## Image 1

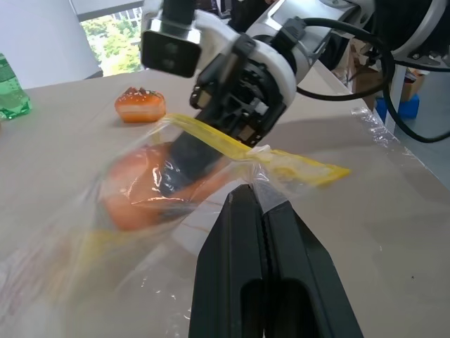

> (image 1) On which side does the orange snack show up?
left
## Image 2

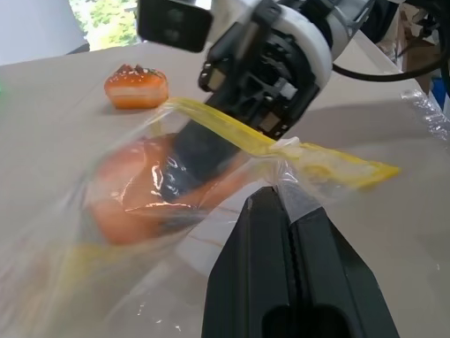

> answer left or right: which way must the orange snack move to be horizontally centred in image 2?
right
